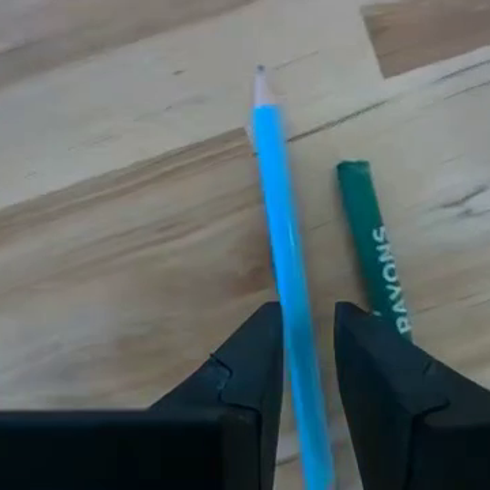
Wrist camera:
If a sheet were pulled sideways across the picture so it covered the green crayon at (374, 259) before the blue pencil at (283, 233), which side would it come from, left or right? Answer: right
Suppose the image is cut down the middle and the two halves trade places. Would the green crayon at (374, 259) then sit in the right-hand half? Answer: no
